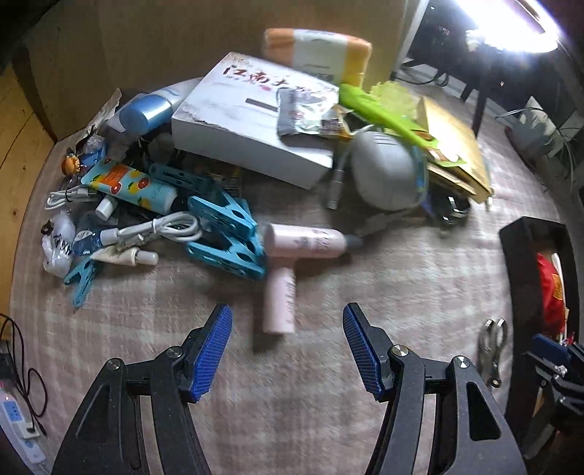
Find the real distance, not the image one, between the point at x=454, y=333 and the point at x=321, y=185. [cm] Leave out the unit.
18.2

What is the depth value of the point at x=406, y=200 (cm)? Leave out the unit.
14.8

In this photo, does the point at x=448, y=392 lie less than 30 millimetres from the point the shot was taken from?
no

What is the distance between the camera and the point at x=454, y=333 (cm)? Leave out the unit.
15.2

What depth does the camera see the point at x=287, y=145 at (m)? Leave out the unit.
0.142

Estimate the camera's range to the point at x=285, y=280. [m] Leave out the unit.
0.140

